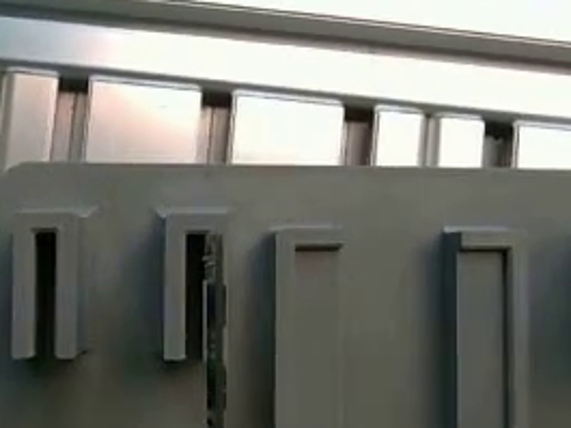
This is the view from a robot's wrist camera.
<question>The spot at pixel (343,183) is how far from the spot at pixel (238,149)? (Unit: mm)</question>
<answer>30 millimetres</answer>
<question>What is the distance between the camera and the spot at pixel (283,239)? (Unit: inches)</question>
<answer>8.7 inches</answer>
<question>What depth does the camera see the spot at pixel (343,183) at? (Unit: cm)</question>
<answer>23.3 centimetres</answer>
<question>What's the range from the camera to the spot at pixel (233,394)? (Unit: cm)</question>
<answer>22.5 centimetres</answer>
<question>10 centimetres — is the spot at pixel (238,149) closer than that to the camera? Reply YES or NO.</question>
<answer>NO</answer>
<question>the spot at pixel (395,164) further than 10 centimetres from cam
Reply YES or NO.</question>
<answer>YES</answer>
